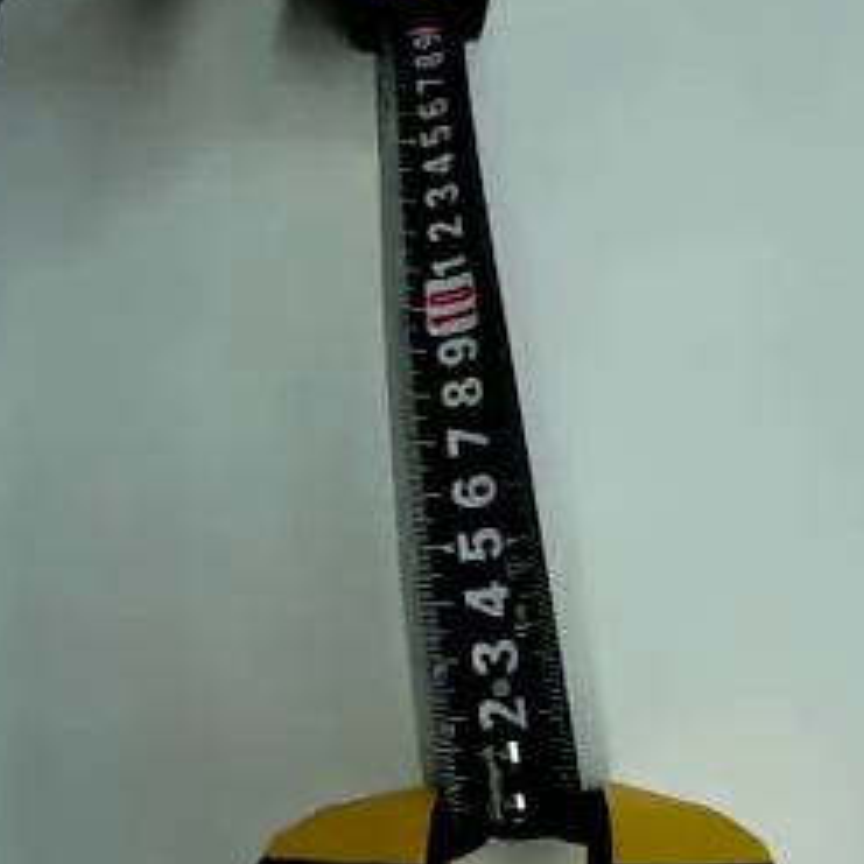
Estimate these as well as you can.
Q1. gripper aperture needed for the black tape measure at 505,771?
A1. About 1 inch

